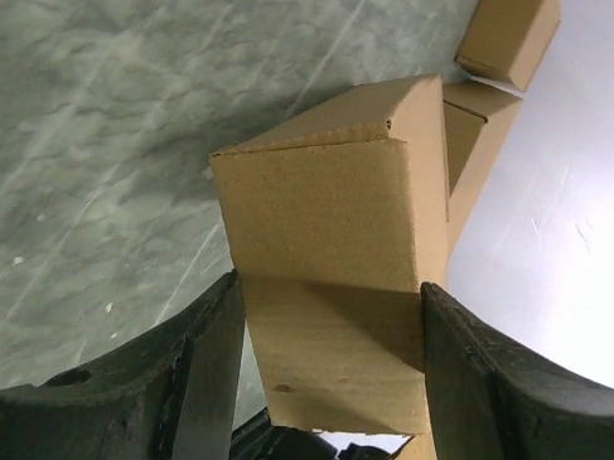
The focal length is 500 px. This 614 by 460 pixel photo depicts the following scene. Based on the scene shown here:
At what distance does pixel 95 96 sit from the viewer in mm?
149

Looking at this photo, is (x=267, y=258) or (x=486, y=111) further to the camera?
(x=486, y=111)

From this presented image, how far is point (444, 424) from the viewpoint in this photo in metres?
0.113

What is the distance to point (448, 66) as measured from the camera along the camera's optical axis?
0.435 m

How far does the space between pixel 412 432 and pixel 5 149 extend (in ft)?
0.455

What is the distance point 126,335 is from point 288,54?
143 millimetres

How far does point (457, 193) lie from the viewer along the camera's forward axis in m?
0.418

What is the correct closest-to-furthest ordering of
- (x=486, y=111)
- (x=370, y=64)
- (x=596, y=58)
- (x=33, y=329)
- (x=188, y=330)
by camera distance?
(x=188, y=330)
(x=33, y=329)
(x=370, y=64)
(x=486, y=111)
(x=596, y=58)

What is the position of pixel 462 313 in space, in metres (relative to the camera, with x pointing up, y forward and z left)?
(-0.020, 0.114, -0.037)

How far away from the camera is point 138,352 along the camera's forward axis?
0.295 ft

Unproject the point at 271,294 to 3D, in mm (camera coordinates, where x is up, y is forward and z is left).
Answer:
(-18, 142, 10)

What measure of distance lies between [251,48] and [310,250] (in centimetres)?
10.3

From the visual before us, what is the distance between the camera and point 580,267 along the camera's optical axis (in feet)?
2.036

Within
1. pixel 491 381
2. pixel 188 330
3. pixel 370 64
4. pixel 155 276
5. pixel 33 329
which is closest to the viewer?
pixel 491 381

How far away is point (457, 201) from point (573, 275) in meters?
0.300

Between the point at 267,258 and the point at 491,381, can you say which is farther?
the point at 267,258

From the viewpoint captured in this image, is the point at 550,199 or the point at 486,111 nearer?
the point at 486,111

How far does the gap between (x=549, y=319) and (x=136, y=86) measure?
0.636 metres

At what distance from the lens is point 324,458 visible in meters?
0.468

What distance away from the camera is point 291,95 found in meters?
0.240

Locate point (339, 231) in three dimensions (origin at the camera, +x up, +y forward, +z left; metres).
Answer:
(0.000, 0.130, -0.009)

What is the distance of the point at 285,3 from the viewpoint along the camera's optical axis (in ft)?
0.661

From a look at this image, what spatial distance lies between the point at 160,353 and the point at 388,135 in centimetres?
7.0
